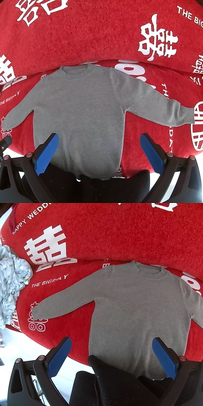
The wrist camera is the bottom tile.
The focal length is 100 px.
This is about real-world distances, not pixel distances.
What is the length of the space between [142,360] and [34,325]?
512 mm

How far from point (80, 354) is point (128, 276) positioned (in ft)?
1.147

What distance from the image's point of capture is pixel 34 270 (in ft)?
1.800

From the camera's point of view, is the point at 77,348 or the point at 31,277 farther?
the point at 31,277

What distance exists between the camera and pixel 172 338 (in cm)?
24.7

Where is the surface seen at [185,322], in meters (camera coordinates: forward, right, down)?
(0.248, 0.301, 0.065)

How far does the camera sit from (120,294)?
338 millimetres

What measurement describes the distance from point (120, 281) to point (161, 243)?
21.0 cm

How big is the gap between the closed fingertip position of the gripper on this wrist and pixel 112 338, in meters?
0.183

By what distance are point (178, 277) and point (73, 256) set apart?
0.479 meters

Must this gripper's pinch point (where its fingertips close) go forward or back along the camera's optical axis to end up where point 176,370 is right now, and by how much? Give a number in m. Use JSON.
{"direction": "back", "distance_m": 0.083}

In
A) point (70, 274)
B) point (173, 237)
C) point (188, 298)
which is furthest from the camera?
point (70, 274)

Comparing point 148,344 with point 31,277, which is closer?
point 148,344

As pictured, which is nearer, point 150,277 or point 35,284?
point 150,277

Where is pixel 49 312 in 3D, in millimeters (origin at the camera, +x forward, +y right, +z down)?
(396, -240, 33)

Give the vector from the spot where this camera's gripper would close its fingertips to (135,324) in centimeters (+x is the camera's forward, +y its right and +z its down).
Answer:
(16.3, 9.7, 2.7)

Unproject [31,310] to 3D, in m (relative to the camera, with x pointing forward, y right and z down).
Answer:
(0.433, -0.392, 0.029)

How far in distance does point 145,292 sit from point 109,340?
0.211 m

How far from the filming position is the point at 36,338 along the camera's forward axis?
411 millimetres

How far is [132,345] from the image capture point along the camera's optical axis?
0.274 metres

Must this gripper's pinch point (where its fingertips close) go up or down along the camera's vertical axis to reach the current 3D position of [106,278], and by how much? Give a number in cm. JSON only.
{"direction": "up", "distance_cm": 14.4}

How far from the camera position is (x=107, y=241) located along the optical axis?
0.954 ft

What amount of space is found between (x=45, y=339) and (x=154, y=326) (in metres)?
0.460

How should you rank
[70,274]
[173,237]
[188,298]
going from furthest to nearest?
[70,274]
[188,298]
[173,237]

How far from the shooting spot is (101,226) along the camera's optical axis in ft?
0.806

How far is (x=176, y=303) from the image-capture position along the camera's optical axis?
0.912 ft

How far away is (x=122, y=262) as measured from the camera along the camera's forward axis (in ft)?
1.271
